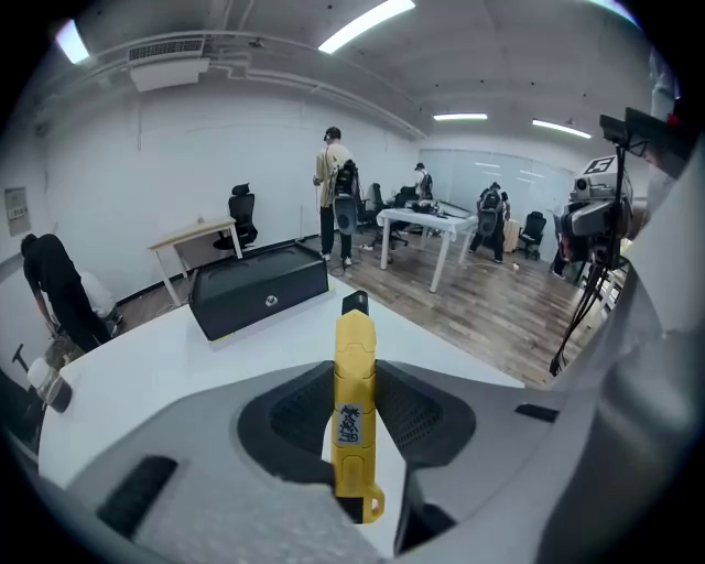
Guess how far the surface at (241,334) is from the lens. 0.24 m
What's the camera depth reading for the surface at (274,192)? 2.41 m
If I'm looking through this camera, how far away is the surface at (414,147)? 4.10 m
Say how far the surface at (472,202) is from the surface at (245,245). 5.16 m
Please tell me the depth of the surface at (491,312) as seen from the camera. 1.36 m
